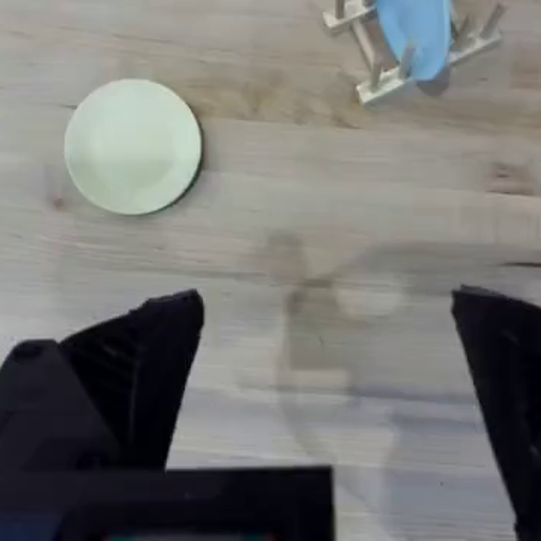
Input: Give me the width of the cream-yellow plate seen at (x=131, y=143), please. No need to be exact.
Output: 12 cm.
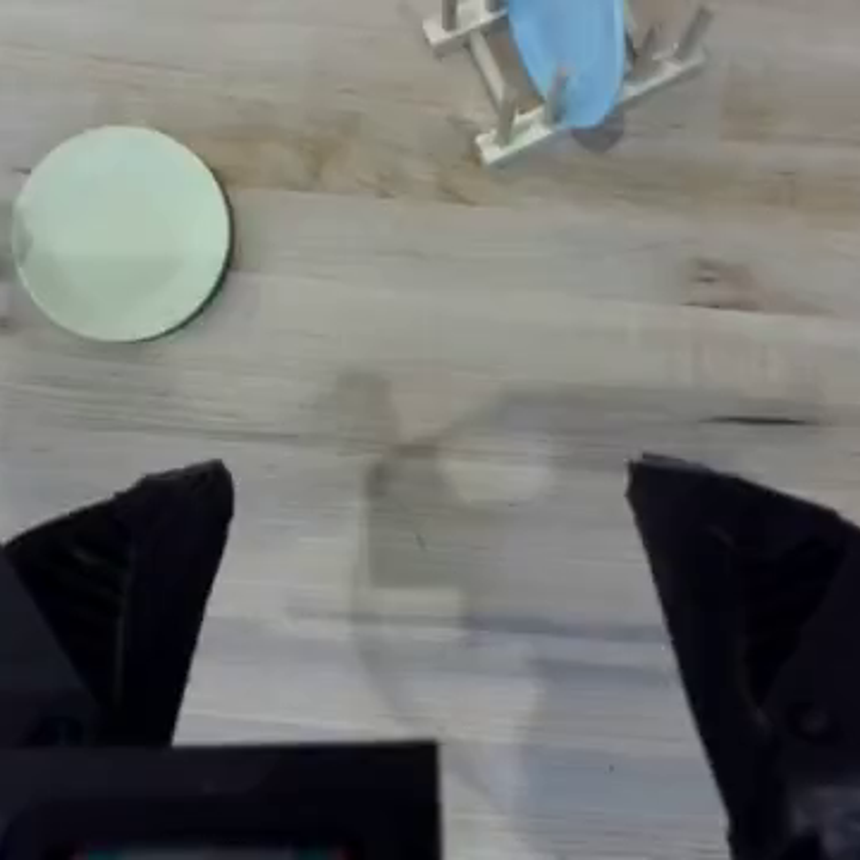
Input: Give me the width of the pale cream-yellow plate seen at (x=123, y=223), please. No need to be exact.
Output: 12 cm.
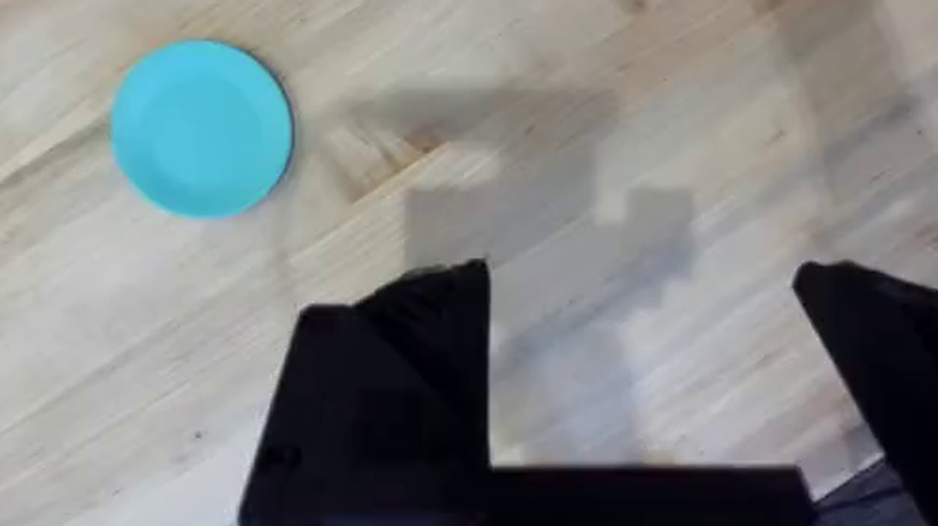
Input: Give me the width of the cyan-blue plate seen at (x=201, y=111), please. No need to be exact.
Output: 12 cm.
